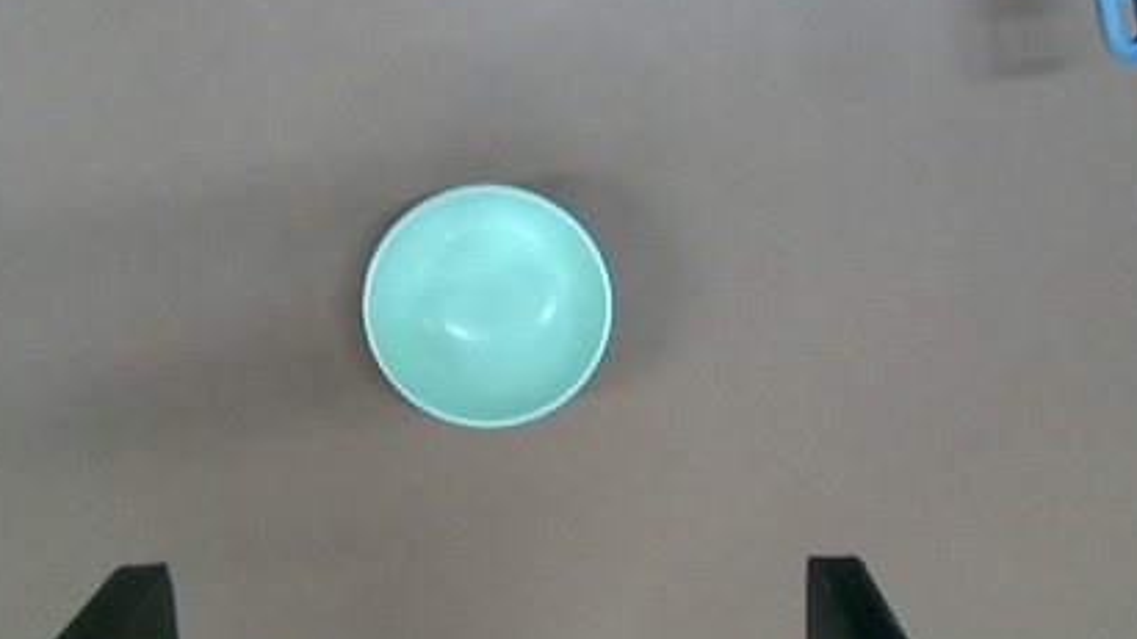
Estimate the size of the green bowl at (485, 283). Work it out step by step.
Physical size ≈ 13.8 cm
Edges: (363, 307), (609, 307)
Size in pixels = 609 - 363 = 246 px
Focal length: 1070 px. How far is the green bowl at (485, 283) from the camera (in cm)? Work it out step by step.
Depth = focal length × physical size / size in pixels = 1070 × 13.8 / 246 = 60.0 cm
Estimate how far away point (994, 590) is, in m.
0.66
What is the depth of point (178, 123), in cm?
60.5
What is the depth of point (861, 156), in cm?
61.7
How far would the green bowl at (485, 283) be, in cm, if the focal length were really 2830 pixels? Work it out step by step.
Depth = focal length × physical size / size in pixels = 2830 × 13.8 / 246 = 158.8 cm
